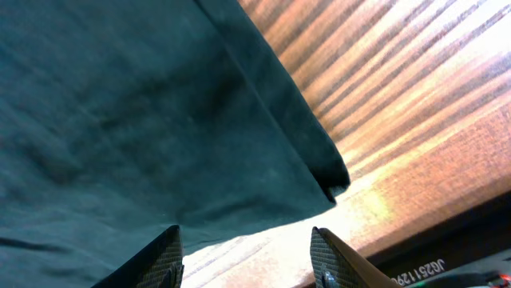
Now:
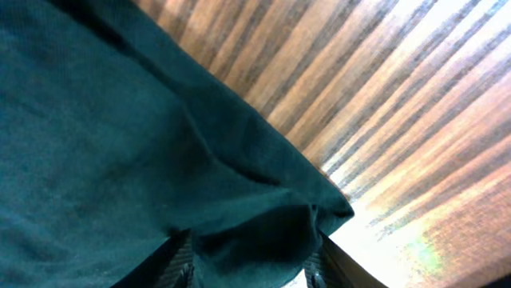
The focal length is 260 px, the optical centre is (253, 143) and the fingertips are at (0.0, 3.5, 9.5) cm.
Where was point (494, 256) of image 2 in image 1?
[434, 205]
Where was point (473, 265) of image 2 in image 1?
[417, 211]
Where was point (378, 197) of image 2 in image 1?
[356, 142]
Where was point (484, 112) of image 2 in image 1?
[448, 74]
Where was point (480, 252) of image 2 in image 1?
[424, 200]
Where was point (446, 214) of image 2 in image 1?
[405, 163]
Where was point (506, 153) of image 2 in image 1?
[458, 113]
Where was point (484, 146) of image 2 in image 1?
[443, 105]
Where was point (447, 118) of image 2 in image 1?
[420, 76]
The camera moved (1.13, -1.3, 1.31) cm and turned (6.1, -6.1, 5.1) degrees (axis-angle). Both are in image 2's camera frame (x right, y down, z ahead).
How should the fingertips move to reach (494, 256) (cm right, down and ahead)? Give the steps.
In image 1: (434, 205)
Lens distortion: small
With the camera's turn undone = (434, 205) rotated by (-6.1, 6.1, -5.1) degrees = (492, 222)
Parallax in y = 222 - 256 = -34 px
Pixels from centre = 222 - 143 = 79 px
Depth = (focal length · move down - pixels from centre · move ahead) / parallax = (260 · (-1.3) - 79 · 1.31) / (-34) = (-338 - 103.49) / (-34) = -441.49 / (-34) = 13.0 cm
Right of the camera ≈ 12.2 cm
Down from the camera ≈ 5.7 cm
Offset = (right, down, depth) - fingertips = (12.2, 5.7, 13.0) - (0.0, 3.5, 9.5) = (12.2, 2.2, 3.5) cm
If I closed now, would that point be between the fingertips? no
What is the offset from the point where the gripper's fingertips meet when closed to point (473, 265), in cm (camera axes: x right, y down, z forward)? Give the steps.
In image 1: (417, 211)
Lens distortion: small
With the camera's turn undone = (417, 211) rotated by (-6.1, 6.1, -5.1) degrees = (473, 230)
Parallax in y = 230 - 265 = -35 px
Pixels from centre = 230 - 143 = 87 px
Depth = (focal length · move down - pixels from centre · move ahead) / parallax = (260 · (-1.3) - 87 · 1.31) / (-35) = (-338 - 113.97) / (-35) = -451.97 / (-35) = 12.9 cm
Right of the camera ≈ 11.1 cm
Down from the camera ≈ 6.1 cm
Offset = (right, down, depth) - fingertips = (11.1, 6.1, 12.9) - (0.0, 3.5, 9.5) = (11.1, 2.6, 3.4) cm
If I closed now, would that point be between the fingertips? no
